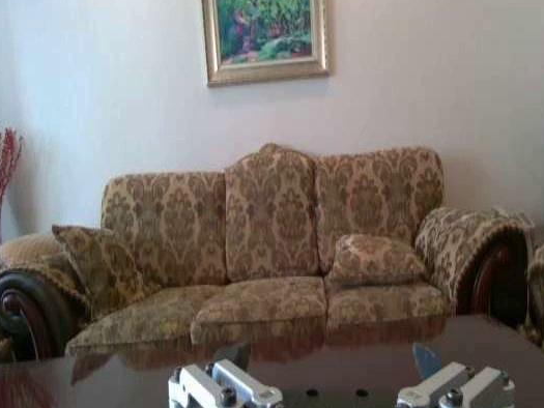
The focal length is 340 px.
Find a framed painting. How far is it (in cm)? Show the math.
Location: (266, 31)
Endpoints: (205, 36), (329, 29)
Apparent span = √((329 − 205)² + (36 − 29)²) = 124 px
True span ≈ 78.9 cm
Distance = focal length × true span ÷ apparent span = 340 × 78.9 ÷ 124 = 216.3 cm
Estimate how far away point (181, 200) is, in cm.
197.5
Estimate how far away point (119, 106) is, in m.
2.214
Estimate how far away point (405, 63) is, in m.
2.169
